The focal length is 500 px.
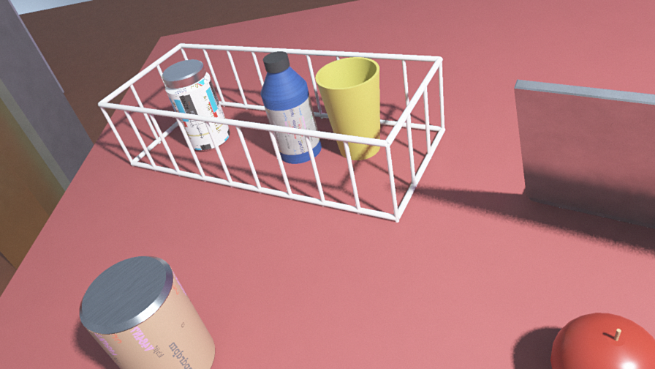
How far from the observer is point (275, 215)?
1.909ft

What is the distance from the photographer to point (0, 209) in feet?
5.66

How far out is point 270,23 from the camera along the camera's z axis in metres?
1.05

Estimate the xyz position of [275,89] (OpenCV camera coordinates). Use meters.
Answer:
(-0.062, -0.113, 0.590)

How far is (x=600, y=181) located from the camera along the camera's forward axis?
1.417 feet

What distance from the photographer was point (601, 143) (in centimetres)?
38.0

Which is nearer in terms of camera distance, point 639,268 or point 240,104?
point 639,268

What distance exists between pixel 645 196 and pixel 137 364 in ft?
1.45

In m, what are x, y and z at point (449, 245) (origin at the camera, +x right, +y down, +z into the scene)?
(0.123, 0.062, 0.500)

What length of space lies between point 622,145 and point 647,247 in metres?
0.14

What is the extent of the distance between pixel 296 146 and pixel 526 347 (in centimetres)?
35.6

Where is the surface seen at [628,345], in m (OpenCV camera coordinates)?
(0.196, 0.105, 0.323)

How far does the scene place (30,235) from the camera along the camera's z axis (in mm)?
1808

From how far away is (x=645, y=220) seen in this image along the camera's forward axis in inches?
18.17

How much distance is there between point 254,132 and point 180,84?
0.13 m

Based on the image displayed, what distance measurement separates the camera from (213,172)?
672 mm

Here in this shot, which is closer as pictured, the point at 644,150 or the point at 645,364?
the point at 645,364

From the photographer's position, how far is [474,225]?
513 millimetres

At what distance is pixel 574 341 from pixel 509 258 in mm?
140

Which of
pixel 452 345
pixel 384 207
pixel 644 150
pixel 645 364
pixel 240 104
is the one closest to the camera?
pixel 645 364

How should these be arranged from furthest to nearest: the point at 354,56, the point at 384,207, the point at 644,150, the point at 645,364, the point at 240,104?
1. the point at 240,104
2. the point at 354,56
3. the point at 384,207
4. the point at 644,150
5. the point at 645,364

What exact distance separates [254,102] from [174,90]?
170 mm

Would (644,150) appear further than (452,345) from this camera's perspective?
No
